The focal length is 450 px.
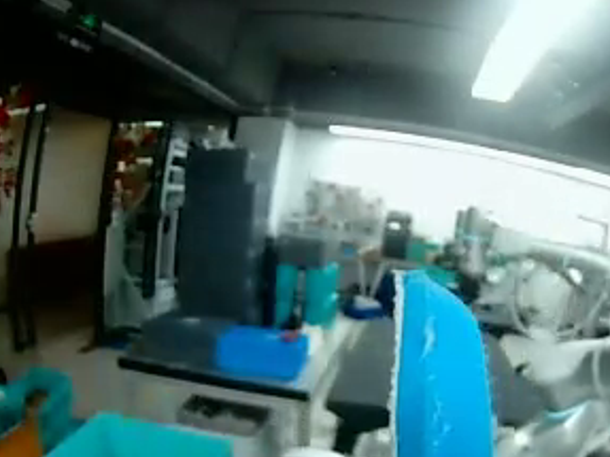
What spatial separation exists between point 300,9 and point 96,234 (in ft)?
8.817

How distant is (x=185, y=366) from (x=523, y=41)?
6.710ft

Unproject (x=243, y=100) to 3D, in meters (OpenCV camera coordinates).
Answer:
(-0.815, -1.534, 5.285)

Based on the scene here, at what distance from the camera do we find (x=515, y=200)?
15.476ft

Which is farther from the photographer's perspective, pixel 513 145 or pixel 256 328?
pixel 513 145

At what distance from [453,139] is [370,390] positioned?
407.0 cm

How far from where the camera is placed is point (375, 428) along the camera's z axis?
47.99 inches

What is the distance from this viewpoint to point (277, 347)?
150.1 cm

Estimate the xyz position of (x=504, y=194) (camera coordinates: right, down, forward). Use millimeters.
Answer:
(2222, -444, 4762)

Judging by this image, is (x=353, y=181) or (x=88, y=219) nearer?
(x=88, y=219)

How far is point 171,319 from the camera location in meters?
1.671

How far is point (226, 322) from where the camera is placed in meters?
1.740

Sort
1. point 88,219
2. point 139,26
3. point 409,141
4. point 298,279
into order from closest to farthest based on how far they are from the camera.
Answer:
point 298,279 → point 139,26 → point 88,219 → point 409,141

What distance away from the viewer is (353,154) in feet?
17.648

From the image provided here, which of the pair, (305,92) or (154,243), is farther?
(305,92)

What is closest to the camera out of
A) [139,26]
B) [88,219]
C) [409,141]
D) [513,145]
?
[139,26]

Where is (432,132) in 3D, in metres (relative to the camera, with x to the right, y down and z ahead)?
(1.380, -1.121, 4.941)

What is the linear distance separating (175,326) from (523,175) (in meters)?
4.386

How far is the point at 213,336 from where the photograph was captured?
1.572 m

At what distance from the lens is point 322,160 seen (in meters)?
5.509

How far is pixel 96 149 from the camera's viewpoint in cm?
415.0

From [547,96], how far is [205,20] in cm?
342.5

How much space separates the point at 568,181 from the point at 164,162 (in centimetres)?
429.3
